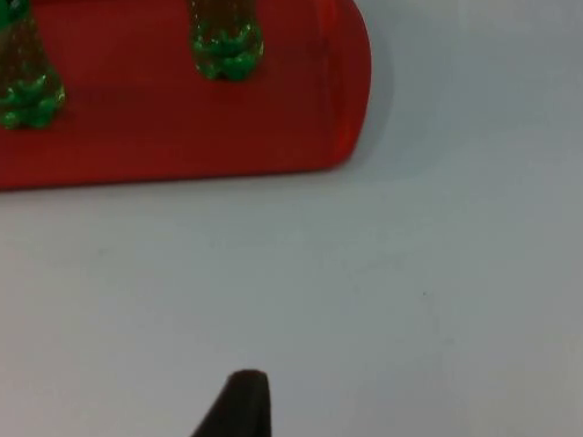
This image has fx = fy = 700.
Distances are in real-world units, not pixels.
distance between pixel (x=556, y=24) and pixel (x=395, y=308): 33 centimeters
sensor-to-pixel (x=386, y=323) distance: 44 centimeters
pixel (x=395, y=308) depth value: 45 centimeters
